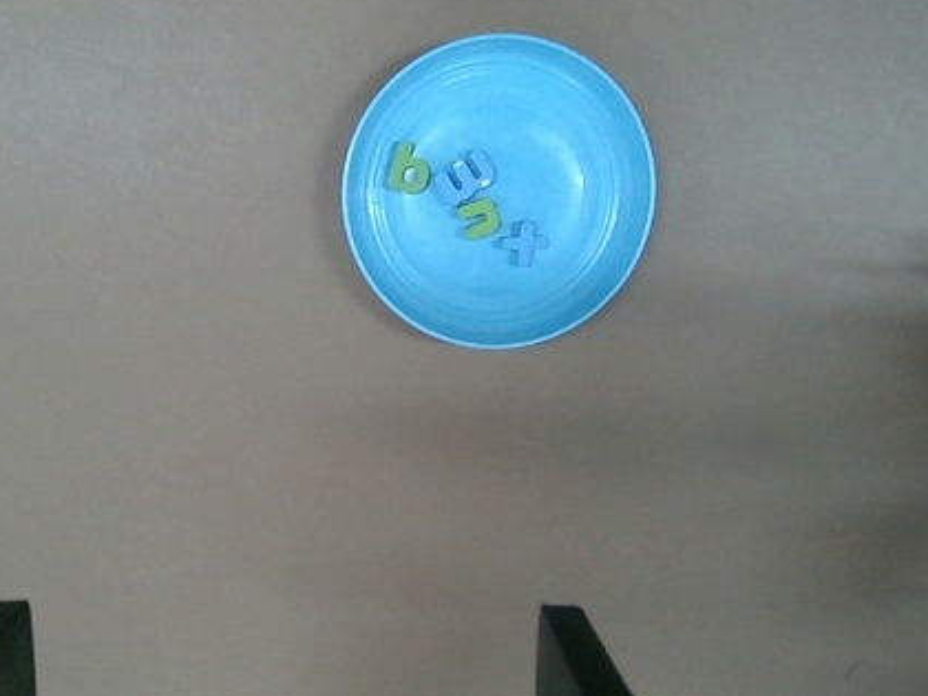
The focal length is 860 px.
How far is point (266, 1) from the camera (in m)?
0.55
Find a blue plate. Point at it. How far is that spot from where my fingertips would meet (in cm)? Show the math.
Where the fingertips would meet: pixel (284, 653), depth: about 16.4 cm
Blue plate: pixel (500, 166), depth: about 56.3 cm
Forward = object depth - fingertip depth = 56.3 - 16.4 = 39.9 cm
Right of the fingertips: about 11.7 cm
Down from the fingertips: about -16.9 cm
Straight-line distance = sqrt(forward^2 + right^2 + down^2) = sqrt(39.9^2 + 11.7^2 + (-16.9)^2) = 44.9 cm
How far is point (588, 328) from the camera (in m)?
0.58
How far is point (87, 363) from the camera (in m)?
0.60
